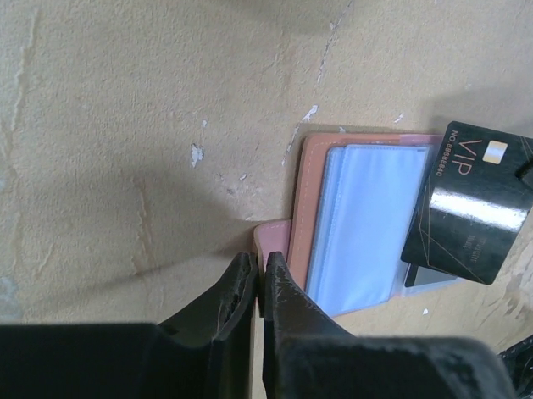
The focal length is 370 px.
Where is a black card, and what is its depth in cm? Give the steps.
Pixel: (477, 200)
Endpoints: (458, 275), (502, 132)
Size in the image = √((502 − 458)² + (275 − 132)²) = 150 px
Physical size ≈ 8.1 cm
Distance = focal length × physical size / size in the image = 370 × 8.1 / 150 = 20.0 cm
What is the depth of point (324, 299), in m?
0.195
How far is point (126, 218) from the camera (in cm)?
13.5
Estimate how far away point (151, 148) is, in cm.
13.2
